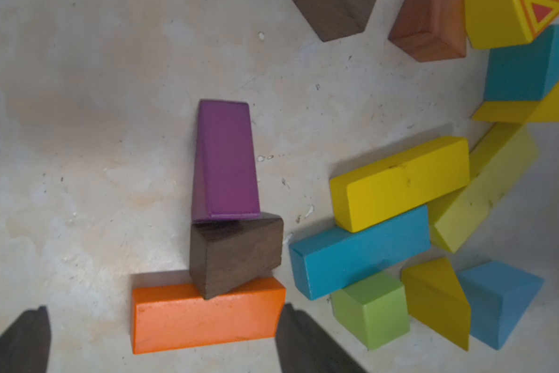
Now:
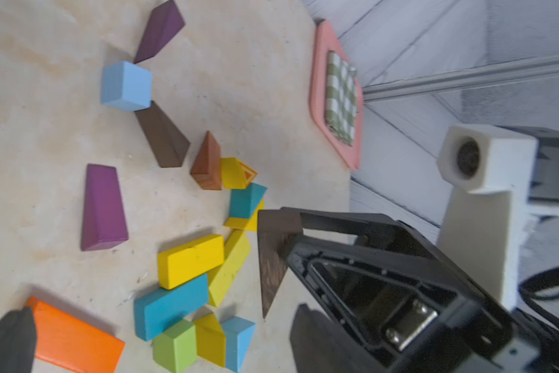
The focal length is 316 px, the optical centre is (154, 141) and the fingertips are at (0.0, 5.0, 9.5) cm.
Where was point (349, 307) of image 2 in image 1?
out of view
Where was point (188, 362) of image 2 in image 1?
[393, 335]
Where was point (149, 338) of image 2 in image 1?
[318, 295]
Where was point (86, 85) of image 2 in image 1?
out of view
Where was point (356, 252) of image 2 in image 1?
out of view
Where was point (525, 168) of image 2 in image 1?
out of view
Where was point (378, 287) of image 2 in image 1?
out of view
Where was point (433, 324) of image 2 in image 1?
out of view
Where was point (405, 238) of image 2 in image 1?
out of view
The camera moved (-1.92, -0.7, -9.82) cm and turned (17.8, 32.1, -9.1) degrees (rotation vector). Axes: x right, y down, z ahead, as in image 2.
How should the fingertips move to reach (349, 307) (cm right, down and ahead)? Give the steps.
Same point in image 1: out of view, so can't triangulate
Estimated depth: about 17.1 cm
Right of the camera: about 10.5 cm
Down from the camera: about 8.4 cm
Offset = (right, down, depth) - fingertips = (10.5, 8.4, 17.1) - (0.0, 5.0, 9.5) = (10.5, 3.4, 7.6) cm
Would closing now pinch that exact spot? no
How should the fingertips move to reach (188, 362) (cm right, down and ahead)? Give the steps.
Same point in image 1: (393, 335)
Lens distortion: small
Without the rotation = (393, 335) rotated by (-17.8, -32.1, 9.1) degrees = (170, 465)
Parallax in y = 465 - 362 = 103 px
Pixels from centre = 465 - 141 = 324 px
Depth = (focal length * move down - pixels from centre * move ahead) / parallax = (316 * (-0.7) - 324 * (-9.82)) / 103 = (-221.2 - (-3181.68)) / 103 = 2960.48 / 103 = 28.7 cm
Right of the camera: about 3.0 cm
Down from the camera: about 18.8 cm
Offset = (right, down, depth) - fingertips = (3.0, 18.8, 28.7) - (0.0, 5.0, 9.5) = (3.0, 13.8, 19.2) cm
Would closing now pinch that exact spot? no
